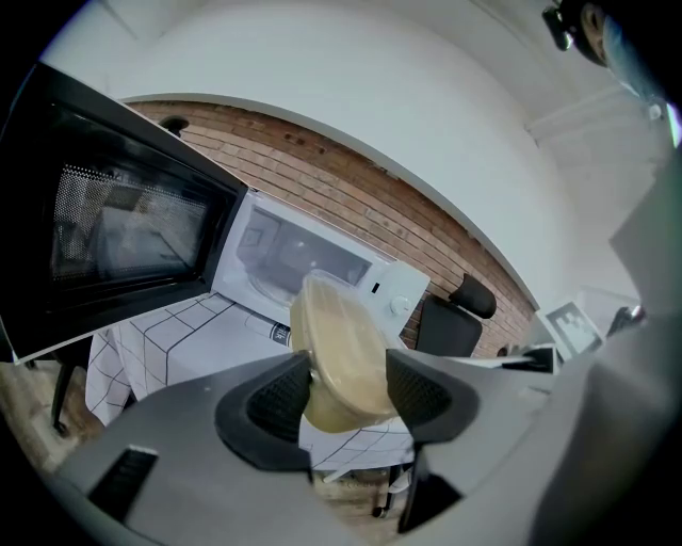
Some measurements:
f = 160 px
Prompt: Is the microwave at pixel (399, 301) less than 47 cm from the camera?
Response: Yes.

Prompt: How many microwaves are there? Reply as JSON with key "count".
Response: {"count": 1}

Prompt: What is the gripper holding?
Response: a translucent plastic food container

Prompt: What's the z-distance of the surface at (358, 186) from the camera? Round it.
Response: 73 cm.

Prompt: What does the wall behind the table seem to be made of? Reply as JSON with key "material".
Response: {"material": "brick"}

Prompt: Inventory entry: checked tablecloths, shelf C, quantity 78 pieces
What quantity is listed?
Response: 78 pieces

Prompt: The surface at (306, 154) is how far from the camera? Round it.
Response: 67 cm.

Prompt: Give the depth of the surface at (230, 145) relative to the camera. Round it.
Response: 61 cm.

